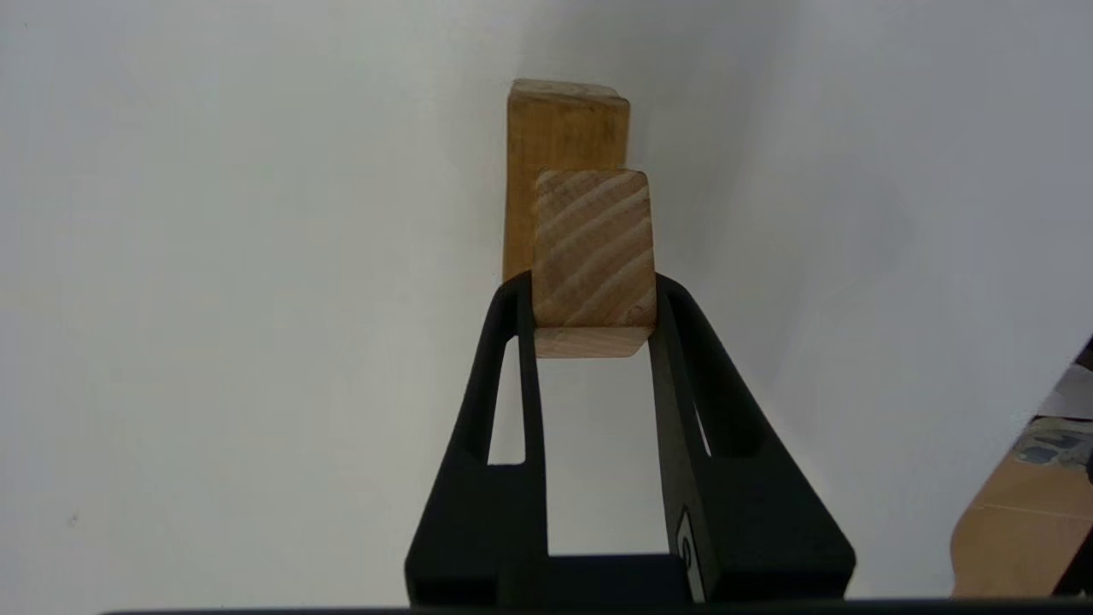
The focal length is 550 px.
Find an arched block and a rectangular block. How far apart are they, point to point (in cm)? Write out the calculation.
Arched block: at (563, 128), depth ≈ 12.7 cm
Rectangular block: at (594, 255), depth ≈ 11.5 cm
Gap across the image ≈ 3.1 cm
Depth gap = 12.7 − 11.5 = 1.2 cm
Total distance = √(gap across the image² + depth gap²) = √(3.1² + 1.2²) = 3.3 cm
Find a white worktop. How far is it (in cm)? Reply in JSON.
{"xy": [213, 300], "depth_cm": 20.9}
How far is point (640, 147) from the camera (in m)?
0.177
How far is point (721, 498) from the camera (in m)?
0.074
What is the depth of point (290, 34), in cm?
16.5
